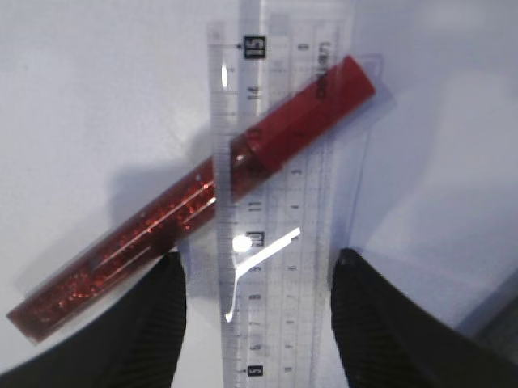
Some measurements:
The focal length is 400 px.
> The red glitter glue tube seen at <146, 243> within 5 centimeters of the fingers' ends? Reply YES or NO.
YES
